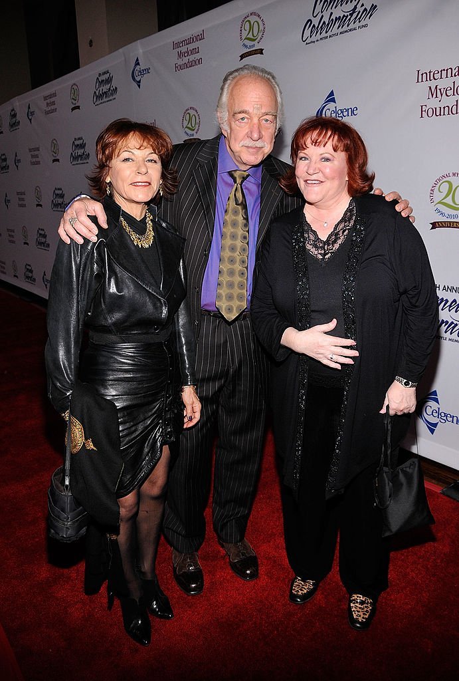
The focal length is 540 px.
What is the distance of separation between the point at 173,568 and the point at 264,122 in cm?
215

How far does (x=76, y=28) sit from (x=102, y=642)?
9.75m

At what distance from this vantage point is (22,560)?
2.79 metres

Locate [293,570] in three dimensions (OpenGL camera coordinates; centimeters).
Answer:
(31, -111, -261)

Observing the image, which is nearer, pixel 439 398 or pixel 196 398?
pixel 196 398

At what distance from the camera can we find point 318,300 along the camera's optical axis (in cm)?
199

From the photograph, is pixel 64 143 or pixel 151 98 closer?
pixel 151 98

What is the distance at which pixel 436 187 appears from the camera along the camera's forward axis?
3.34 m

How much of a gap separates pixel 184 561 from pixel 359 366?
4.55 ft

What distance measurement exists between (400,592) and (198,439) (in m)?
1.19

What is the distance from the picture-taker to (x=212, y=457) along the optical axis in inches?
152

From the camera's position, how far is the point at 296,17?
3957 millimetres

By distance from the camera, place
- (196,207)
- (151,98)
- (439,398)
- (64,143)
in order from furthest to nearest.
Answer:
(64,143) > (151,98) > (439,398) > (196,207)

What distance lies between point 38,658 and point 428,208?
318 centimetres

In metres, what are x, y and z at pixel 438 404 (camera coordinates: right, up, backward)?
(1.42, -0.43, -3.66)

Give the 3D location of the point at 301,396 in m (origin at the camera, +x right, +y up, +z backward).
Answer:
(0.28, -0.22, -2.12)

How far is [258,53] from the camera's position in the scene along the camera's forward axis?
4316 mm

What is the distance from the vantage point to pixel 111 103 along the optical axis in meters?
6.33

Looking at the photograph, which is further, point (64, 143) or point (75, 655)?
point (64, 143)

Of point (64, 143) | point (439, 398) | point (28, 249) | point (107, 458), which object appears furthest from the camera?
point (28, 249)

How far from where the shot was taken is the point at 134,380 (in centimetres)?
203

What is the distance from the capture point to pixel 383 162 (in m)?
3.58

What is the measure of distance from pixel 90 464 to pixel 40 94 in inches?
301
